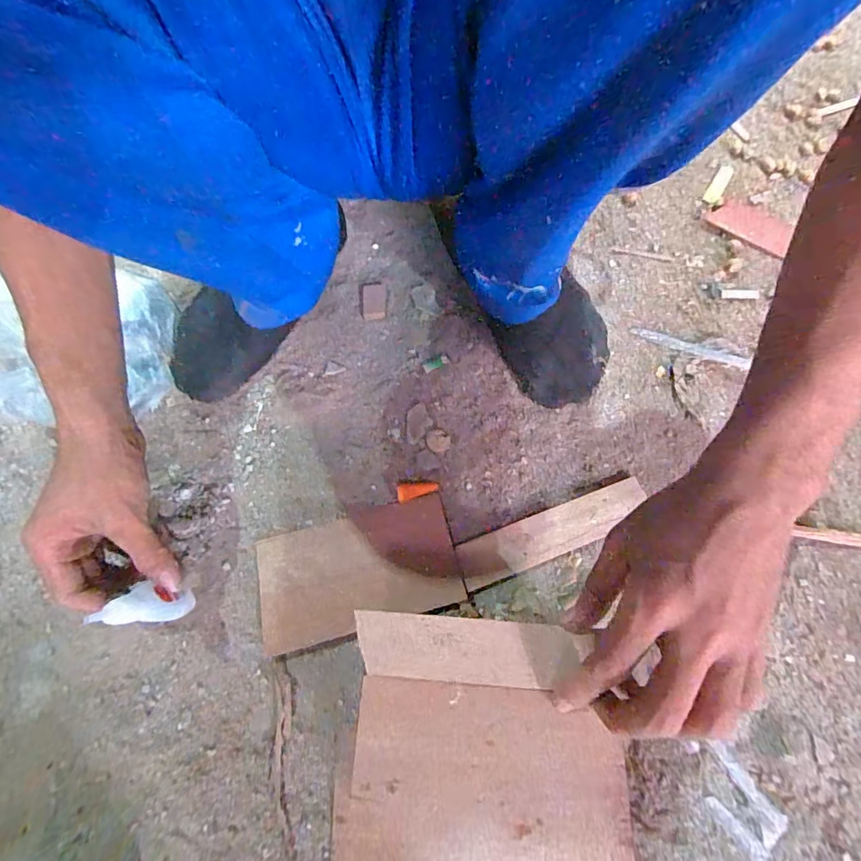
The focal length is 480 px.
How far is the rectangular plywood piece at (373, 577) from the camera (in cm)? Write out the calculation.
Edges: (260, 603), (453, 545)
Physical size ~ 15.9 cm
Size in pixels = sqrt((453 - 260)**2 + (603 - 545)**2) = 202 px
Distance from the camera = focal length * physical size / size in pixels = 480 * 15.9 / 202 = 37.8 cm
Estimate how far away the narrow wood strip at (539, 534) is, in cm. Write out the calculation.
Edges: (461, 570), (645, 496)
Physical size ~ 15.8 cm
Size in pixels = sqrt((645 - 461)**2 + (570 - 496)**2) = 198 px
Distance from the camera = focal length * physical size / size in pixels = 480 * 15.8 / 198 = 38.3 cm
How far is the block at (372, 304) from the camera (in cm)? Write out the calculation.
Edges: (374, 283), (374, 320)
Physical size ~ 3.7 cm
Size in pixels = 320 - 283 = 37 px
Distance from the camera = focal length * physical size / size in pixels = 480 * 3.7 / 37 = 48.0 cm
